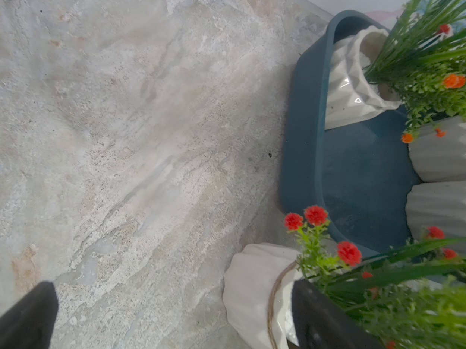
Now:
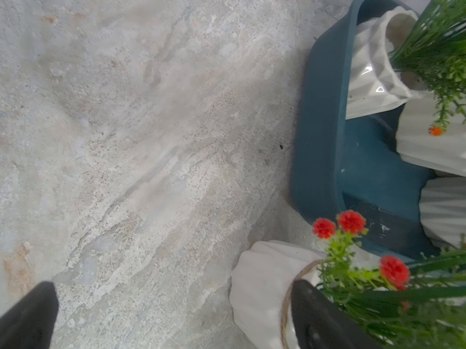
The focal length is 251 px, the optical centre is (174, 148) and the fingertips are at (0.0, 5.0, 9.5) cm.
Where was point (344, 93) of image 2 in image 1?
[323, 105]
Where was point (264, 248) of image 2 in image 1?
[254, 250]
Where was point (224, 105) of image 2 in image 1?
[216, 117]
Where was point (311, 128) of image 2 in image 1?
[296, 137]
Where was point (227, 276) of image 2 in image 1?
[220, 277]
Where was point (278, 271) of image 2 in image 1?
[266, 269]
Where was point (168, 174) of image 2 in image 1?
[163, 181]
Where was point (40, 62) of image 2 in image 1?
[46, 81]
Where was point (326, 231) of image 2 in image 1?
[294, 224]
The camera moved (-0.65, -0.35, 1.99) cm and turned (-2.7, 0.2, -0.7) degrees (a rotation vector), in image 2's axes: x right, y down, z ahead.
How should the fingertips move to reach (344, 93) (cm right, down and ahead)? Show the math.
In image 1: (323, 105)
Lens distortion: small
With the camera's turn undone = (323, 105) rotated by (2.7, -0.2, 0.7) degrees = (324, 95)
Parallax in x = 324 - 344 = -20 px
Pixels from centre = 324 - 174 = 150 px
Depth = (focal length * move right - pixels from centre * move ahead) / parallax = (251 * (-0.65) - 150 * 1.99) / (-20) = (-163.15 - 298.5) / (-20) = -461.65 / (-20) = 23.1 cm
Right of the camera ~ 15.7 cm
Down from the camera ~ -4.8 cm
From the fingertips = (right, down, depth) - fingertips = (15.7, -4.8, 23.1) - (0.0, 5.0, 9.5) = (15.7, -9.8, 13.6) cm
Between the fingers? no
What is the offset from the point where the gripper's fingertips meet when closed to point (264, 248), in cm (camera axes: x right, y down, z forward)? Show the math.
In image 1: (254, 250)
Lens distortion: small
With the camera's turn undone = (254, 250) rotated by (2.7, -0.2, 0.7) degrees = (250, 237)
Parallax in x = 250 - 264 = -14 px
Pixels from centre = 250 - 174 = 76 px
Depth = (focal length * move right - pixels from centre * move ahead) / parallax = (251 * (-0.65) - 76 * 1.99) / (-14) = (-163.15 - 151.24) / (-14) = -314.39 / (-14) = 22.5 cm
Right of the camera ~ 8.1 cm
Down from the camera ~ 8.4 cm
From the fingertips = (right, down, depth) - fingertips = (8.1, 8.4, 22.5) - (0.0, 5.0, 9.5) = (8.1, 3.4, 13.0) cm
Between the fingers? no
